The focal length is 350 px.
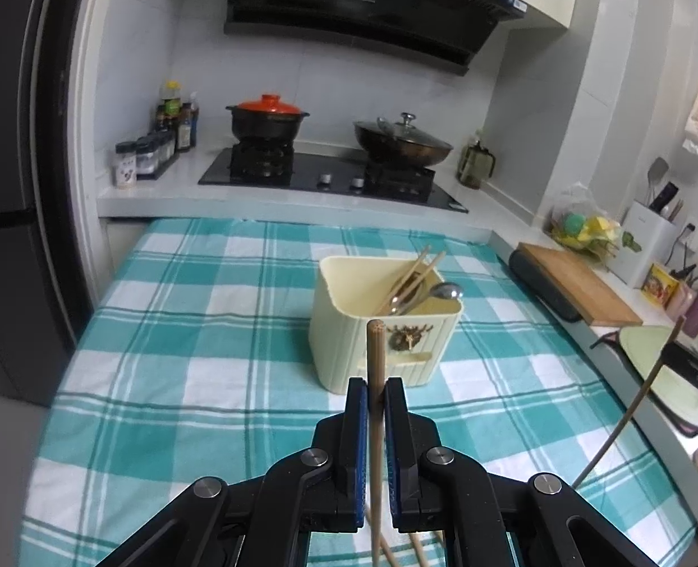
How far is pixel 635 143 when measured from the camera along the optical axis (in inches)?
28.96

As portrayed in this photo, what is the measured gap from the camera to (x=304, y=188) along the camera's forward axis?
33.45 inches

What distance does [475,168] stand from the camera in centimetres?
125.6

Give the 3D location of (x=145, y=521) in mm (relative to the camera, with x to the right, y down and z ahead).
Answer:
(-196, 217, 223)

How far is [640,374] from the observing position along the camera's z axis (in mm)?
421

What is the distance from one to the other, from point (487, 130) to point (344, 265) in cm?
115.8

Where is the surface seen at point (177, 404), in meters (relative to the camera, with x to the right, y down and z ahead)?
(-0.201, 0.136, 0.348)

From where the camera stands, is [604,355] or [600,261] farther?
[600,261]

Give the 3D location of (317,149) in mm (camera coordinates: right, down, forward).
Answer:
(-123, -503, 1231)

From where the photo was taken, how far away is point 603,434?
15.45 inches

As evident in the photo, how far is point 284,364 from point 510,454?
0.315 meters

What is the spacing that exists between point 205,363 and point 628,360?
26.72 inches

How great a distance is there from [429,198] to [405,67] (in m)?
0.578

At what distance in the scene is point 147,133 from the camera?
89.0 centimetres

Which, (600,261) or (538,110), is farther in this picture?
(538,110)

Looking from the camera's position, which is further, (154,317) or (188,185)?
(188,185)

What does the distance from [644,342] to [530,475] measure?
42.7 cm

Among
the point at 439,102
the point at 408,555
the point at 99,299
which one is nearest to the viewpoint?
the point at 408,555

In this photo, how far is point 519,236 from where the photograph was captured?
89.9 cm

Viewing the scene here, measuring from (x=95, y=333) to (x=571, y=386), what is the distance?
29.87 inches

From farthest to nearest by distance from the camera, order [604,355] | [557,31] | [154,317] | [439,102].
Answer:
[439,102], [557,31], [604,355], [154,317]

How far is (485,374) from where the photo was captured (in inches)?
19.03

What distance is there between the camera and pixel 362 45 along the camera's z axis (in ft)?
3.344
